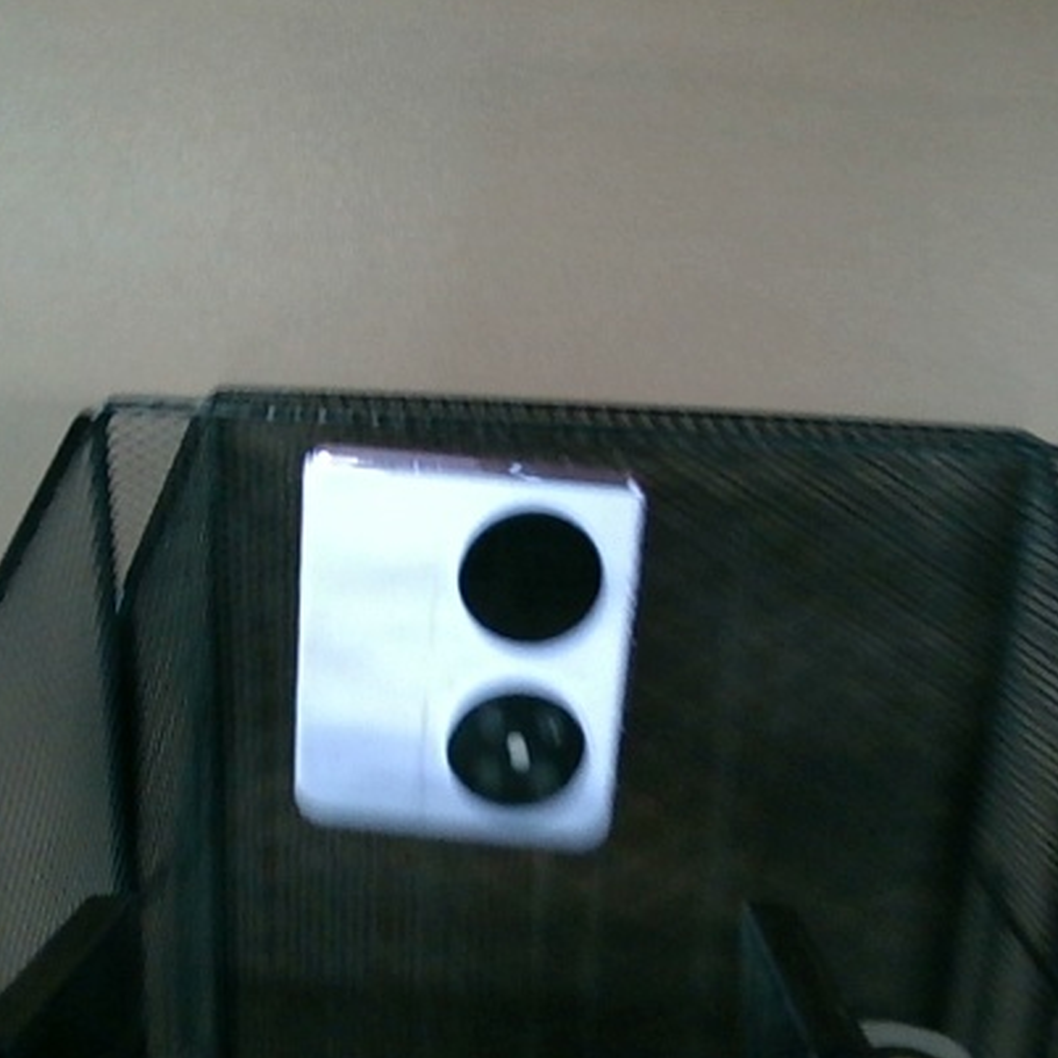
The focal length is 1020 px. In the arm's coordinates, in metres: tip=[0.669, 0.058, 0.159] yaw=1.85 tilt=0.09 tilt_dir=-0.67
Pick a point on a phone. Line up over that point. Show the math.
Phone: at (475, 682)
Spot straight below the gripper: (490, 761)
Offset right in the picture ≈ -0.003 m
Offset up in the picture ≈ 0.020 m
Picture right, in the arm's axes = (cos(yaw), sin(yaw)) = (cos(1.85), sin(1.85)) = (-0.276, 0.961)
Picture up, in the arm's axes = (-sin(yaw), cos(yaw)) = (-0.961, -0.276)
Move = offset right * picture right + offset up * picture up = -0.003 * (-0.276, 0.961) + 0.020 * (-0.961, -0.276) = (-0.018, -0.008) m
Target = tip + move = (0.669, 0.058) + (-0.018, -0.008) = (0.651, 0.050) m
Length of the move = sqrt((-0.018)^2 + (-0.008)^2) = 0.01970 m
Lined up already (within 0.02 m)? 0.01970 < 0.02, so yes
